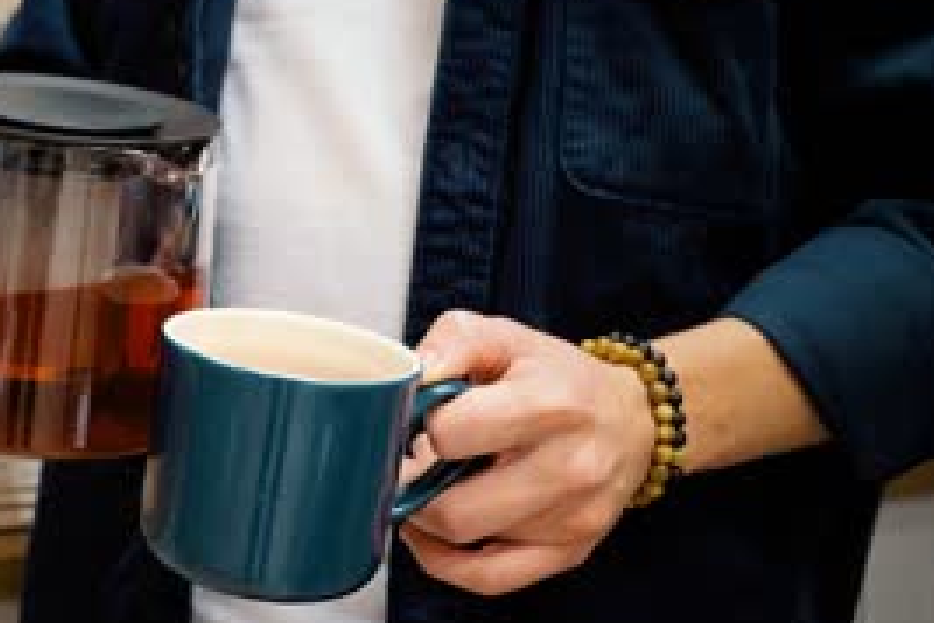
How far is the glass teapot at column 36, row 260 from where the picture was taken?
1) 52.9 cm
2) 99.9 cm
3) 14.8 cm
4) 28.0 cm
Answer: 2)
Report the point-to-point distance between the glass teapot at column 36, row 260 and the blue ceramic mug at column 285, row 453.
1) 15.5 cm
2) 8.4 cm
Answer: 1)
